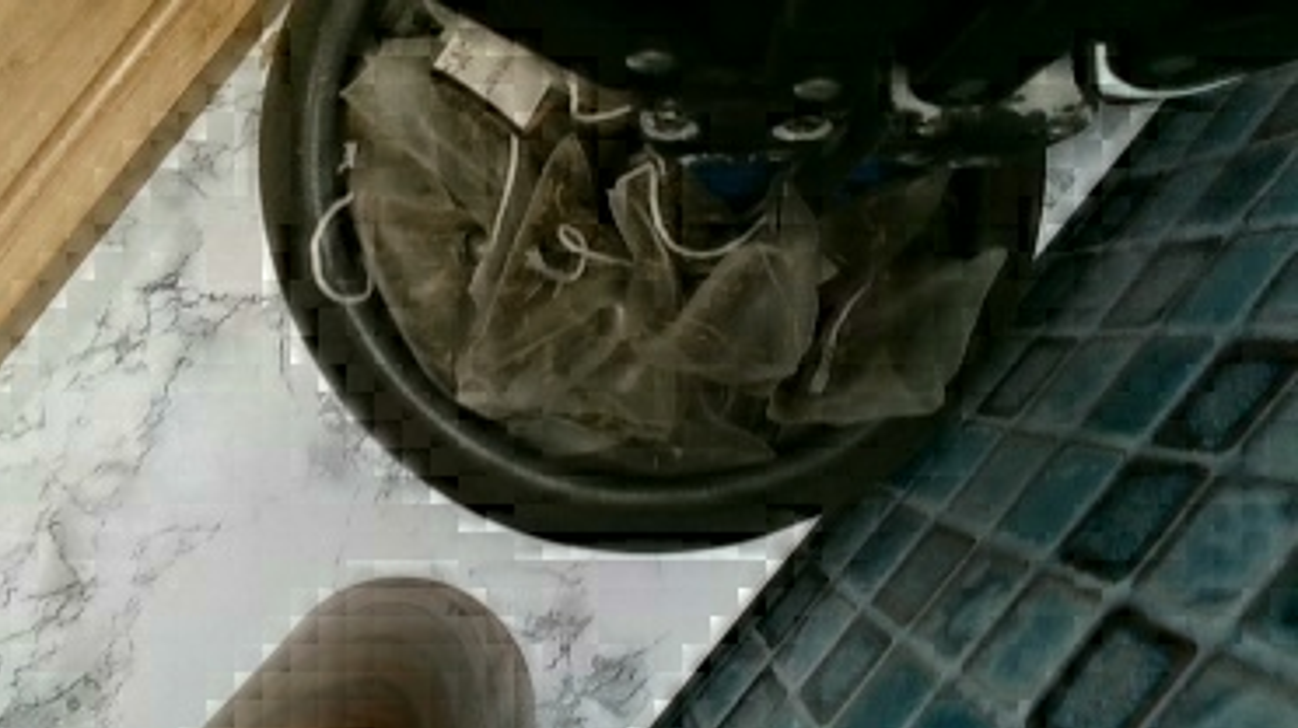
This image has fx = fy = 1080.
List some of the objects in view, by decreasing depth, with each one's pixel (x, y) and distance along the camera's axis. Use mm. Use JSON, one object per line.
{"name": "tea bag", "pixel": [708, 435], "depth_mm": 213}
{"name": "tea bag", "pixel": [872, 229], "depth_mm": 212}
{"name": "black round bowl", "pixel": [358, 348], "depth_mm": 211}
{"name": "tea bag", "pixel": [554, 327], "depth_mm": 207}
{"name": "tea bag", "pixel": [428, 176], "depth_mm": 204}
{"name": "tea bag", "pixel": [907, 330], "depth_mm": 200}

